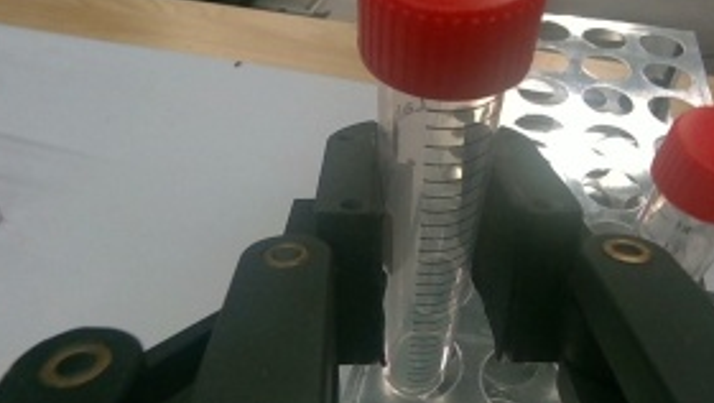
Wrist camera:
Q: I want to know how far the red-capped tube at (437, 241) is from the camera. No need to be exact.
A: Approx. 0.08m.
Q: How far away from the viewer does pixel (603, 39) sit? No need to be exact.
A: Approx. 0.23m.
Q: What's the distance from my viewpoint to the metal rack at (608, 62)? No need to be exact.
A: Approx. 0.22m.
